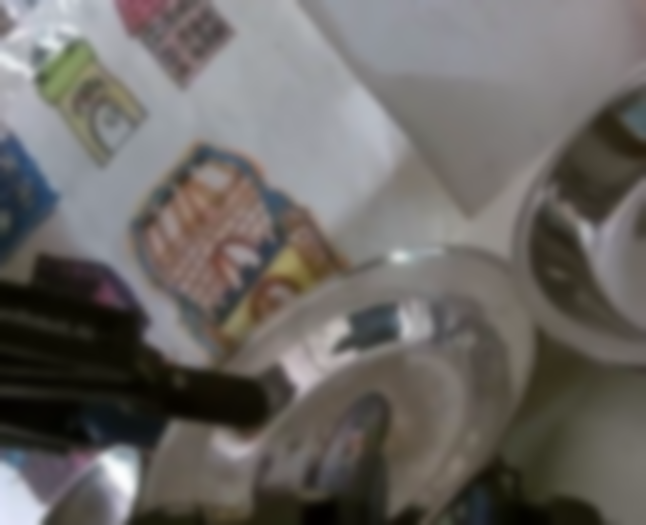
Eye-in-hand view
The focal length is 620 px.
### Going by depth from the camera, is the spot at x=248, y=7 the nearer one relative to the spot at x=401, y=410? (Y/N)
N

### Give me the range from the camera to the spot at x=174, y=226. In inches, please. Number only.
11.4

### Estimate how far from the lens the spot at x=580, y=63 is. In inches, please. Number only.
11.7

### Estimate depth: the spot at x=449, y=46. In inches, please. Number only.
11.4

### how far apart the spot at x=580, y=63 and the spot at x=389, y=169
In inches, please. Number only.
4.8

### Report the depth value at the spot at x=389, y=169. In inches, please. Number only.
11.6

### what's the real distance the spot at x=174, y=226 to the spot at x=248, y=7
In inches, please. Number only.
4.3

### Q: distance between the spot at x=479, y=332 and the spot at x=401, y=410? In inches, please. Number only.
1.4

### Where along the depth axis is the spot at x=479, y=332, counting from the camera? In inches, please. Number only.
7.3

